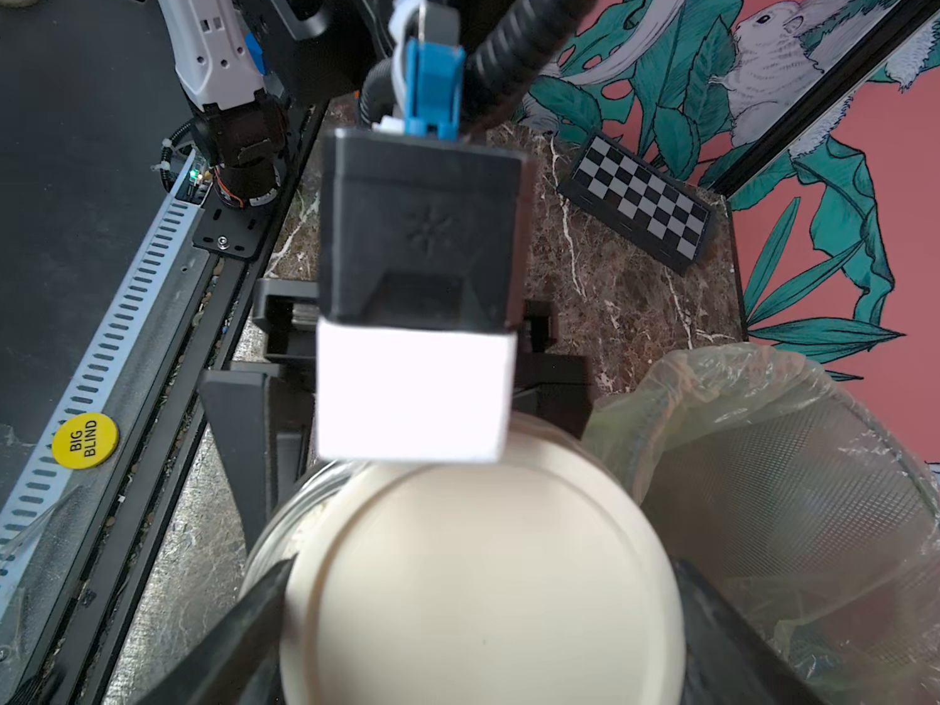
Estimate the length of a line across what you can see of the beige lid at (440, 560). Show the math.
Real span ≈ 7.1 cm
Endpoints: (296, 560), (667, 560)
Span in the image = 667 − 296 = 371 px
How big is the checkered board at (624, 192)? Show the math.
Real span ≈ 23.3 cm
Endpoints: (577, 161), (700, 243)
Span in the image = √((700 − 577)² + (243 − 161)²) = 148 px
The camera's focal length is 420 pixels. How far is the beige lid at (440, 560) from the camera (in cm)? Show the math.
Depth = focal length × real span ÷ span in the image = 420 × 7.1 ÷ 371 = 8.0 cm
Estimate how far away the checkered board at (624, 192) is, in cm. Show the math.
Depth = focal length × real span ÷ span in the image = 420 × 23.3 ÷ 148 = 66.1 cm
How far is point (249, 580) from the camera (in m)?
0.098
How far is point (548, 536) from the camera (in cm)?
8.1
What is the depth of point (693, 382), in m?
0.267
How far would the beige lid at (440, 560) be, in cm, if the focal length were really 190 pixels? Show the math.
Depth = focal length × real span ÷ span in the image = 190 × 7.1 ÷ 371 = 3.6 cm
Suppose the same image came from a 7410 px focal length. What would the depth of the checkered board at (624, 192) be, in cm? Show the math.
Depth = focal length × real span ÷ span in the image = 7410 × 23.3 ÷ 148 = 1166.6 cm
